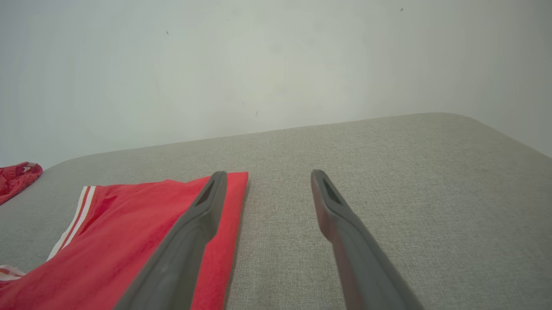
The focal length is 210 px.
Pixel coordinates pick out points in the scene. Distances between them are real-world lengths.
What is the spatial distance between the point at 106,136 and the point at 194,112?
1.119 ft

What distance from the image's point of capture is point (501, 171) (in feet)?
0.815

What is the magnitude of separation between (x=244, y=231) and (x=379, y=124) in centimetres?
34.5

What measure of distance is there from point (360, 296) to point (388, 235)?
0.541ft

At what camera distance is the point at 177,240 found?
0.071 m

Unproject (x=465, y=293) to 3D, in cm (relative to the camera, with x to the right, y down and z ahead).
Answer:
(14.3, 9.3, 15.2)

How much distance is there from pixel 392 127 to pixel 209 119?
0.496m

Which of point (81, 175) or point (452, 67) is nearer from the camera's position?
point (81, 175)

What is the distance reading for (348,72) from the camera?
549mm

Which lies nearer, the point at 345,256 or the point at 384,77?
the point at 345,256

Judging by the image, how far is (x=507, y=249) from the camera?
6.69 inches

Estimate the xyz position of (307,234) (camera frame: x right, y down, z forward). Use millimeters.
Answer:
(32, 64, 214)

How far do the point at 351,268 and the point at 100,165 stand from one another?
56.5 cm

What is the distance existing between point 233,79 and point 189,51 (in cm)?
13.2

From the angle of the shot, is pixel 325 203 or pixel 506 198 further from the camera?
pixel 506 198

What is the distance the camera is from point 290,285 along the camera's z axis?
0.178m

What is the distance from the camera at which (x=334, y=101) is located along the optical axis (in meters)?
0.587

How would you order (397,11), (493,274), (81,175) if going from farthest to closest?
(397,11) > (81,175) > (493,274)

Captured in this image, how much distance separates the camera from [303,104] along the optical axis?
599 millimetres

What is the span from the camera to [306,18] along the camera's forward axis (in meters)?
0.499

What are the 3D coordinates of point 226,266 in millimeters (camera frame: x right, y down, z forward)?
(-45, 86, 189)

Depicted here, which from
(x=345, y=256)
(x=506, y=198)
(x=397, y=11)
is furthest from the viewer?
(x=397, y=11)

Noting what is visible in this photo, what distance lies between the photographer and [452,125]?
37.6 cm
